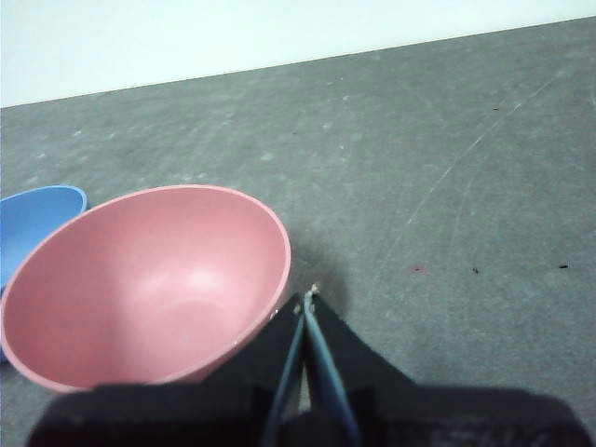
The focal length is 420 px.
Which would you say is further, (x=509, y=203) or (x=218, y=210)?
(x=509, y=203)

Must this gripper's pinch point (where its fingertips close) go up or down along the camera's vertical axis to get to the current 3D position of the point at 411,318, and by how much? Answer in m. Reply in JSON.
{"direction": "down", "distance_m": 0.034}

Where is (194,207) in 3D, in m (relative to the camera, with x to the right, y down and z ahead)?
(-0.076, -0.010, 0.288)

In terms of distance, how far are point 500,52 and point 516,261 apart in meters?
0.421

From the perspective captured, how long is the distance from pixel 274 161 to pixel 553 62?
0.372 metres

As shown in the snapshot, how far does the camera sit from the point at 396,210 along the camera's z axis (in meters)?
0.346

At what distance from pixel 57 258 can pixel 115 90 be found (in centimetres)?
65.2

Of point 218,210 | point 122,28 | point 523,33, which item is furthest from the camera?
point 122,28

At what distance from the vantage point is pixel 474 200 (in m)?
0.337

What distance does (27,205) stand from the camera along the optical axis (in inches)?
13.42

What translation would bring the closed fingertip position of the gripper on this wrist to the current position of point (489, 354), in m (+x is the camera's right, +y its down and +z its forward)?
(0.100, 0.046, 0.096)

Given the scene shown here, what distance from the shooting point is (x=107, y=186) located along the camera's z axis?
0.483 meters

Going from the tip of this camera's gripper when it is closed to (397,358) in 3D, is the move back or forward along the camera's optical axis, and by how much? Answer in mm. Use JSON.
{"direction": "forward", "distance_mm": 105}

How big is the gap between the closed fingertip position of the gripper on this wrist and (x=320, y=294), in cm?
15.9

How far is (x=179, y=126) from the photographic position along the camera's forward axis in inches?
23.32

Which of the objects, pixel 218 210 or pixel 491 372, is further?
pixel 218 210

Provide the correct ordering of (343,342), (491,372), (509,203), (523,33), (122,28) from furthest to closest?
1. (122,28)
2. (523,33)
3. (509,203)
4. (491,372)
5. (343,342)

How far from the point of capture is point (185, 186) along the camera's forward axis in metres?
0.283

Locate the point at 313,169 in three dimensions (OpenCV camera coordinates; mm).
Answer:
(8, -53, 426)

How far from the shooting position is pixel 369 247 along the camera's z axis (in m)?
0.317

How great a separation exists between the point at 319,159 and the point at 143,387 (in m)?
0.394

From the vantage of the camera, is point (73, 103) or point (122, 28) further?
point (73, 103)

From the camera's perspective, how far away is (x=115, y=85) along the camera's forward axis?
80.3 centimetres

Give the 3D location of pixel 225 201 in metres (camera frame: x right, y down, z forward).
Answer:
(-0.053, -0.014, 0.278)

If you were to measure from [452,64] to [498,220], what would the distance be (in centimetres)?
34.9

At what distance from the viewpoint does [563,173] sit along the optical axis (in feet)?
1.125

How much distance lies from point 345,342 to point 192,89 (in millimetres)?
698
